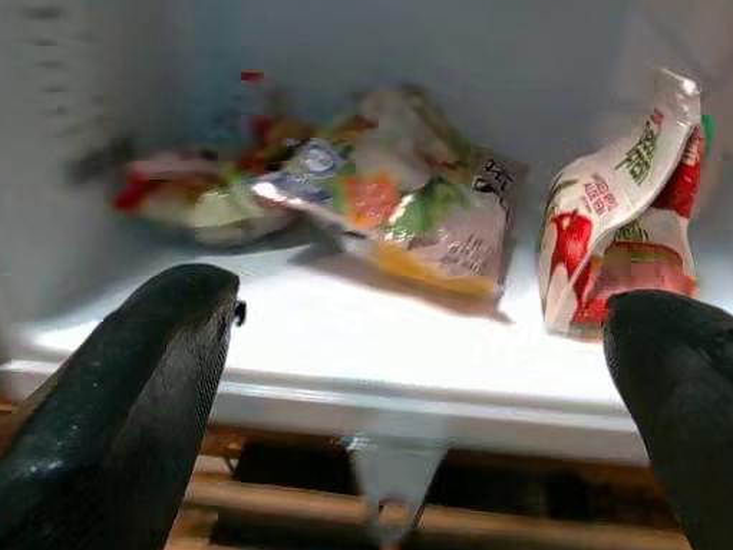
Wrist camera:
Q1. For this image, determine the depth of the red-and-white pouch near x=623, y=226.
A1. 256 mm

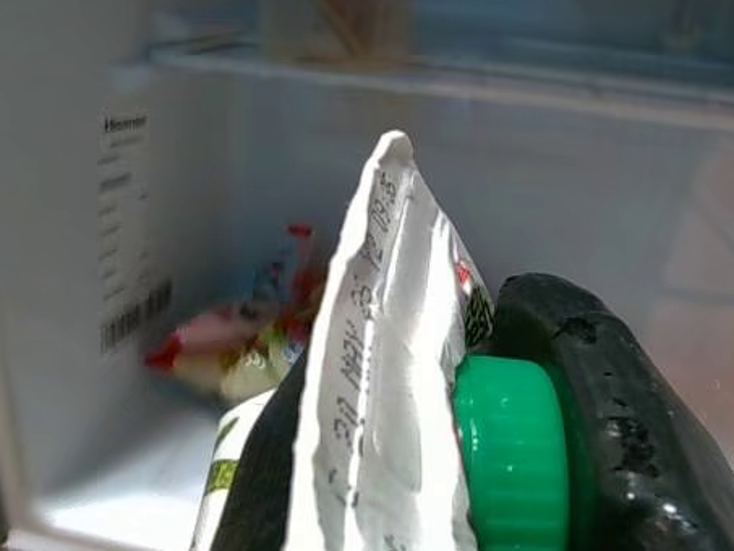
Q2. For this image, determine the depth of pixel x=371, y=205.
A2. 78 mm

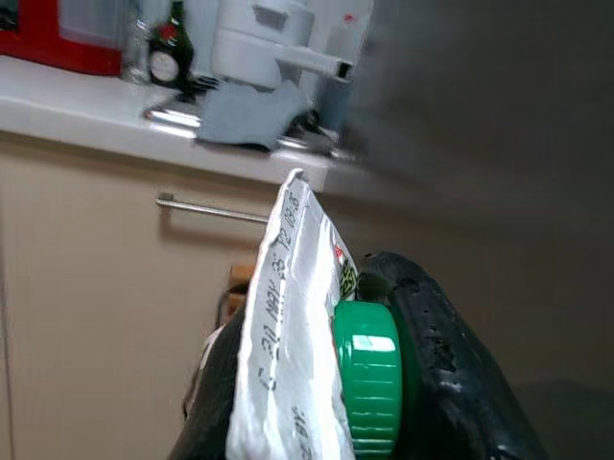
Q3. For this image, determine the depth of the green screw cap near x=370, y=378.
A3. 65 mm

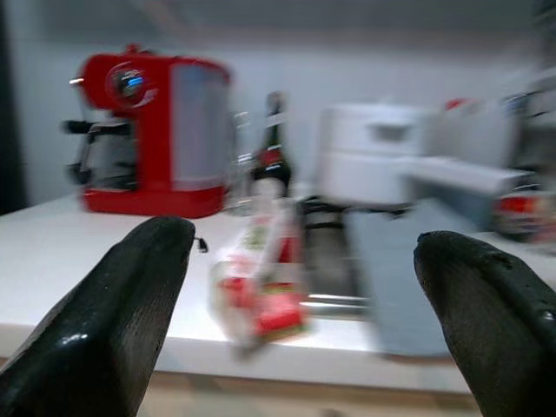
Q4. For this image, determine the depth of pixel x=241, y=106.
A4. 803 mm

